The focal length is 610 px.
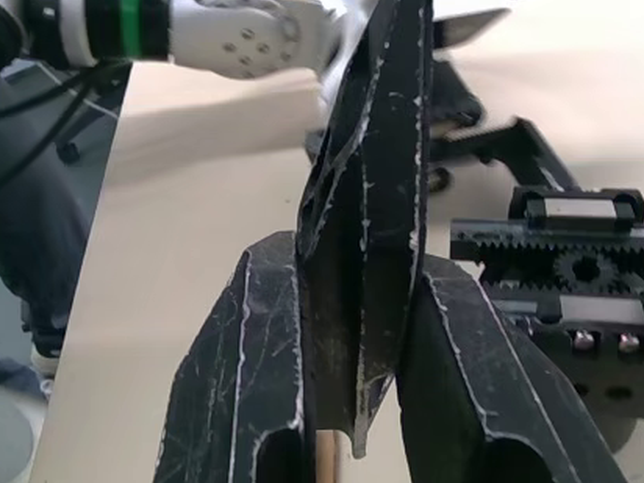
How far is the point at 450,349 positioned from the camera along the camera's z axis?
67mm

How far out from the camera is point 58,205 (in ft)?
2.91

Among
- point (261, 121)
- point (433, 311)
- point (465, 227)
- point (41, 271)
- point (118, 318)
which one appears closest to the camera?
point (433, 311)

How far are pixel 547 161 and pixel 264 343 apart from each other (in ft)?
0.68

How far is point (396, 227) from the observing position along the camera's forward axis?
0.07m

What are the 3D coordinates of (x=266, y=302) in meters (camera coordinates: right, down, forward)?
(-0.006, 0.007, 0.071)

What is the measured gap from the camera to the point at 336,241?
0.08 meters

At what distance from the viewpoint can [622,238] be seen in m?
0.17

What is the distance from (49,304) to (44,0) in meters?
0.81

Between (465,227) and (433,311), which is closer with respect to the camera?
(433,311)

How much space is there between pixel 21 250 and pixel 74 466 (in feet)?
2.50

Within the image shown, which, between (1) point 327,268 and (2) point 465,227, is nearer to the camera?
(1) point 327,268

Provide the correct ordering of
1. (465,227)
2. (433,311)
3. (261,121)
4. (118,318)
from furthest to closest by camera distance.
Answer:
(261,121) > (118,318) > (465,227) > (433,311)

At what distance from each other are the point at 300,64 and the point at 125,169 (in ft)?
0.37

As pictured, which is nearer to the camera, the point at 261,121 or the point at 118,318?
the point at 118,318

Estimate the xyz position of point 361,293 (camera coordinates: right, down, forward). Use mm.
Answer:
(5, 6, 76)

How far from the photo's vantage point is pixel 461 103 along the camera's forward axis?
10.43 inches

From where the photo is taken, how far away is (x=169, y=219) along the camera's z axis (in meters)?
0.30

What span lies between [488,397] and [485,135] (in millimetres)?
230

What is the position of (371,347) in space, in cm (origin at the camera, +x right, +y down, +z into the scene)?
(0.6, 1.4, 8.0)

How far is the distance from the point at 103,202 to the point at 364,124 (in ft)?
0.88

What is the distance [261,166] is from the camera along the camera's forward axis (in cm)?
32.4

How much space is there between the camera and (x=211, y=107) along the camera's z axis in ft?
1.20
